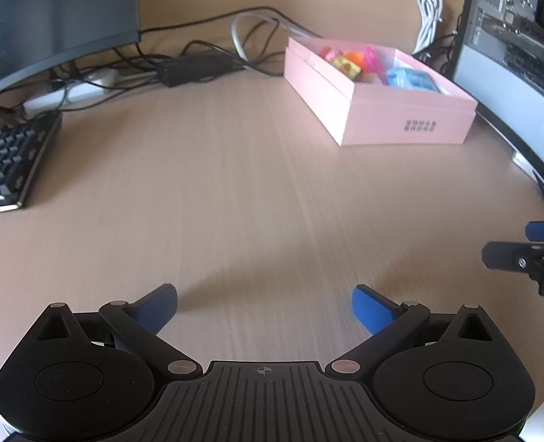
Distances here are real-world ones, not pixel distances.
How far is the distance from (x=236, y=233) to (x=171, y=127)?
0.543 ft

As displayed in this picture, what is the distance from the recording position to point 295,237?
18.7 centimetres

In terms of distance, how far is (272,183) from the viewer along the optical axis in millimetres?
222

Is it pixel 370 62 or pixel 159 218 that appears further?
pixel 370 62

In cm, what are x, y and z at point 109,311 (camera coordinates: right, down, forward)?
(-5.7, 3.2, 8.2)

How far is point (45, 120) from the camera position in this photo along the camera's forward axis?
0.747 feet

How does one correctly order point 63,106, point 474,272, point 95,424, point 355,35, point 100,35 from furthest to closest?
point 355,35, point 63,106, point 100,35, point 474,272, point 95,424

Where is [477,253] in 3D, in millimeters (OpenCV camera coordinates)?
(173, 27, 185)

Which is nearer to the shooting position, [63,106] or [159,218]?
[159,218]

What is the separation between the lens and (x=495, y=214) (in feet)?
0.711

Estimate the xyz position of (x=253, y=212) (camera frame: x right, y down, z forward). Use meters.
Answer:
(-0.014, -0.006, 0.200)

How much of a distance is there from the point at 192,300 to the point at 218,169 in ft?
0.389

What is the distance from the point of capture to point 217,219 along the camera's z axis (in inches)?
7.63

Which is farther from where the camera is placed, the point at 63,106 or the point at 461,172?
the point at 63,106

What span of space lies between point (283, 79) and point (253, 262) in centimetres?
31.5

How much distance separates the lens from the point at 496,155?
300 mm

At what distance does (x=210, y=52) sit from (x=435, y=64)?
445mm

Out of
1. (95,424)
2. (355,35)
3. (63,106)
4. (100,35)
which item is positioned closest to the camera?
(95,424)

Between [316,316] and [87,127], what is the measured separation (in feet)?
1.109

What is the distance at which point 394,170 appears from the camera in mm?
244

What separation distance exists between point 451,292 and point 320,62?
25.2cm

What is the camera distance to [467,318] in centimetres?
7.6

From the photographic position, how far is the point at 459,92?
273 millimetres
